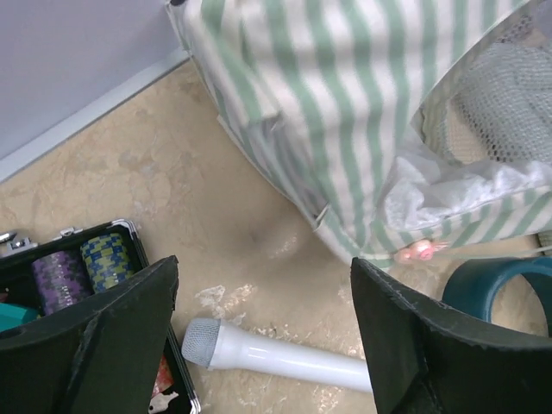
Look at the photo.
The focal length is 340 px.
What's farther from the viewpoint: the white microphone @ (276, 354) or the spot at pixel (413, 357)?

The white microphone @ (276, 354), by depth.

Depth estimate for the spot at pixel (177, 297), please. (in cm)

Approximately 36.3 cm.

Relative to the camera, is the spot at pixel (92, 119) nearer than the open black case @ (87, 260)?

No.

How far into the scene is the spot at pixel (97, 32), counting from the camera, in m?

Estimated at 0.357 m.

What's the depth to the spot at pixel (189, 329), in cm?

The camera is 32.2 cm from the spot at pixel (189, 329).

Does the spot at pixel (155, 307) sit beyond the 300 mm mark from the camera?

No.

